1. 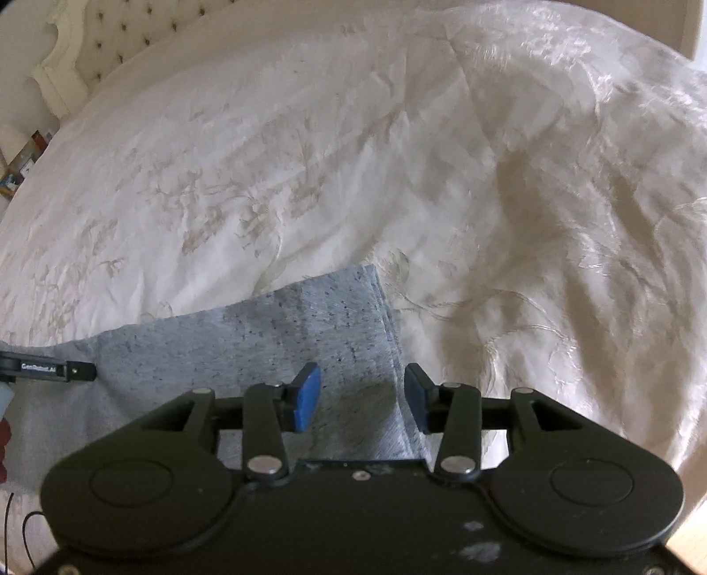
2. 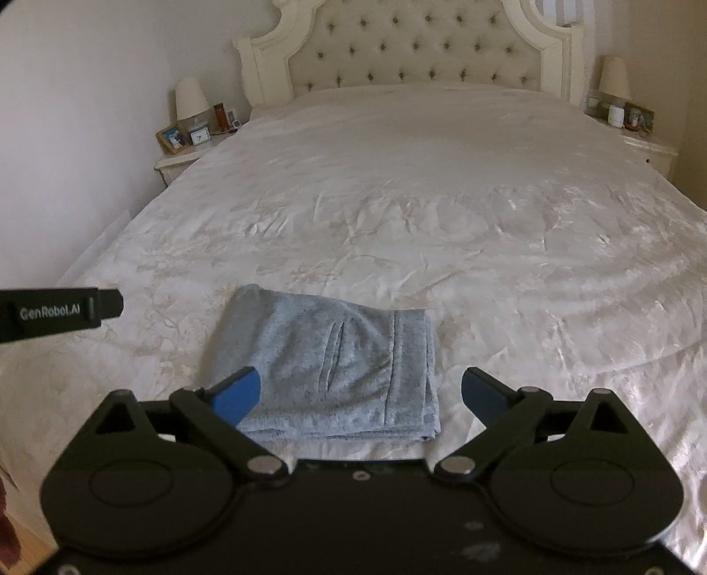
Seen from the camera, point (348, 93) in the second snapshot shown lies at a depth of 143.2 cm.
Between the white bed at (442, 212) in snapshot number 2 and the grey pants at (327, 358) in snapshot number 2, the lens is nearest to the grey pants.
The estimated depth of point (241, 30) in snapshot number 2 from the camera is 136.6 cm.
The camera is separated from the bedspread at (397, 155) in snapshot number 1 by 23.2 cm.
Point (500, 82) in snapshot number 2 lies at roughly 132.9 cm from the camera.
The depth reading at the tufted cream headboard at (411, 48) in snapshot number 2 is 131.0 cm.
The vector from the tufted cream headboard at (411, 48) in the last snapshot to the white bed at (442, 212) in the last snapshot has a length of 129.6 cm.
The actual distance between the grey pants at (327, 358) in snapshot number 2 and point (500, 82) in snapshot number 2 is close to 169.5 cm.
